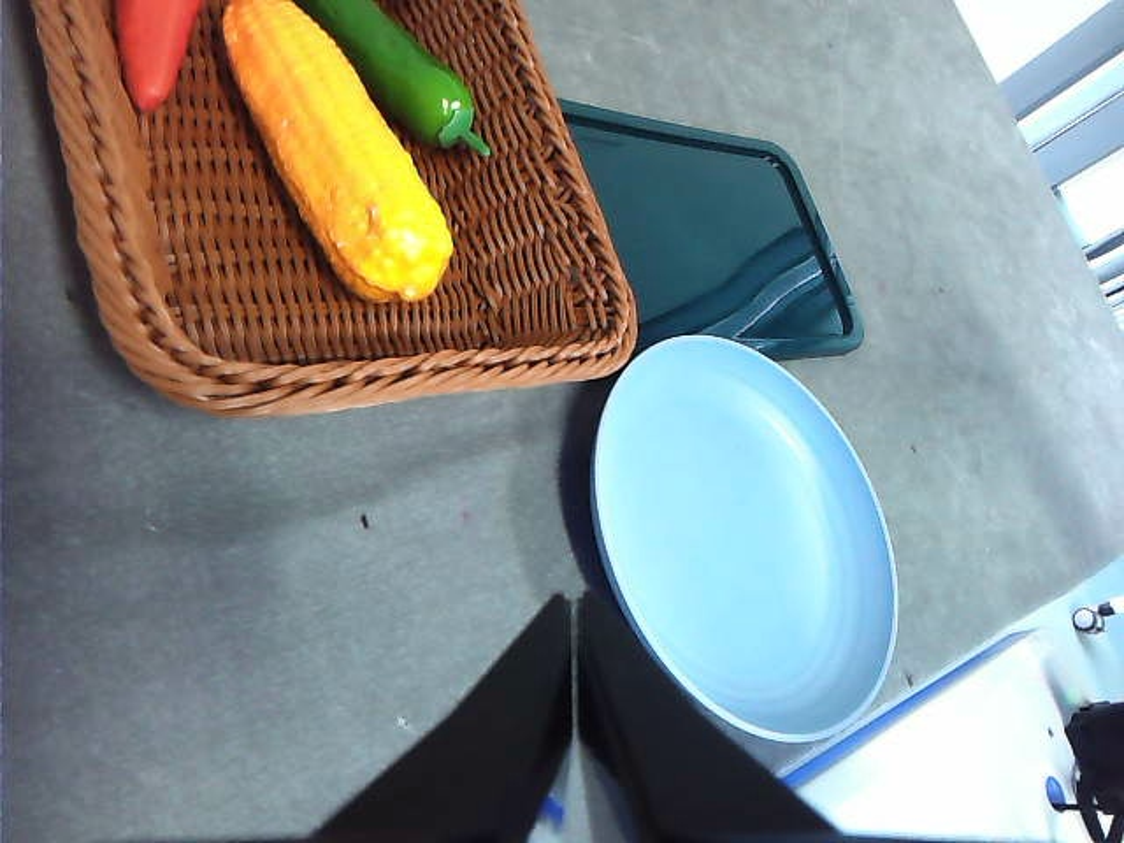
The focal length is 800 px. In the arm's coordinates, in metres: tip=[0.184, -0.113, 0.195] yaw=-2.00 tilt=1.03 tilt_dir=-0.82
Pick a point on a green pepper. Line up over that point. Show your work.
Green pepper: pixel (396, 69)
Spot straight below the gripper: (275, 775)
Error right in the picture ~ -0.016 m, ignoring height (the point only appears right of the landing spot because of the viewpoint)
Error up in the picture ~ 0.274 m
Picture right, in the arm's axes = (cos(yaw), sin(yaw)) = (cos(-2.00), sin(-2.00)) = (-0.416, -0.909)
Picture up, in the arm's axes = (-sin(yaw), cos(yaw)) = (0.909, -0.416)
Move = error right * picture right + error up * picture up = -0.016 * (-0.416, -0.909) + 0.274 * (0.909, -0.416) = (0.256, -0.099) m
New position = tip + move = (0.184, -0.113) + (0.256, -0.099) = (0.440, -0.212) m
Distance to move = sqrt(0.256**2 + (-0.099)**2) = 0.274 m
Lined up before moving (within 0.02 m)? 0.274 >= 0.02, so no
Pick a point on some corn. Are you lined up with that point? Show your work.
Corn: pixel (339, 151)
Spot straight below the gripper: (275, 775)
Error right in the picture ~ -0.033 m, ignoring height (the point only appears right of the landing spot because of the viewpoint)
Error up in the picture ~ 0.199 m
Picture right, in the arm's axes = (cos(yaw), sin(yaw)) = (cos(-2.00), sin(-2.00)) = (-0.416, -0.909)
Picture up, in the arm's axes = (-sin(yaw), cos(yaw)) = (0.909, -0.416)
Move = error right * picture right + error up * picture up = -0.033 * (-0.416, -0.909) + 0.199 * (0.909, -0.416) = (0.195, -0.053) m
New position = tip + move = (0.184, -0.113) + (0.195, -0.053) = (0.379, -0.166) m
Distance to move = sqrt(0.195**2 + (-0.053)**2) = 0.202 m
Lined up (within 0.02 m)? 0.202 >= 0.02, so no
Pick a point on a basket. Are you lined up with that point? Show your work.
Basket: pixel (194, 360)
Spot straight below the gripper: (275, 775)
Error right in the picture ~ -0.059 m
Error up in the picture ~ 0.094 m
Picture right, in the arm's axes = (cos(yaw), sin(yaw)) = (cos(-2.00), sin(-2.00)) = (-0.416, -0.909)
Picture up, in the arm's axes = (-sin(yaw), cos(yaw)) = (0.909, -0.416)
Move = error right * picture right + error up * picture up = -0.059 * (-0.416, -0.909) + 0.094 * (0.909, -0.416) = (0.110, 0.015) m
New position = tip + move = (0.184, -0.113) + (0.110, 0.015) = (0.294, -0.098) m
Distance to move = sqrt(0.110**2 + 0.015**2) = 0.111 m
Lined up (within 0.02 m)? 0.111 >= 0.02, so no
